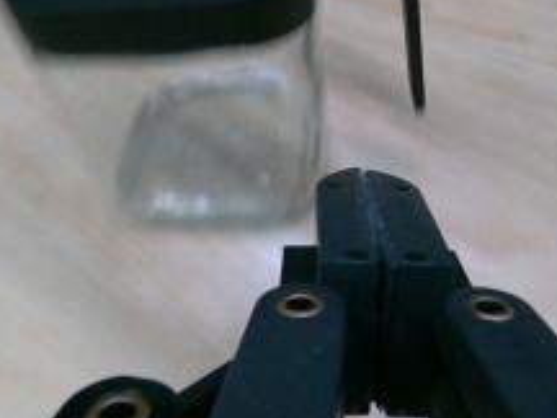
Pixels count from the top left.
is point (431, 287) behind point (346, 150) depth-wise
Answer:
no
How far apart, point to point, are point (184, 357) and point (421, 336)? Answer in meters.
Answer:
0.097 metres
At what distance from the camera does point (486, 365) appear? Answer in meters.
Answer:
0.060 metres
Need depth of point (186, 352) from the camera. Answer in meters.
Answer:
0.160 metres
Camera-to-point (63, 238) range? Answer in meters.
Answer:
0.190 metres
Determine the distance from point (486, 365) to point (63, 238). Answer in meters.
Answer:
0.160 metres
Work out which of point (421, 336) and point (184, 357) is closer to the camera.
Answer:
point (421, 336)
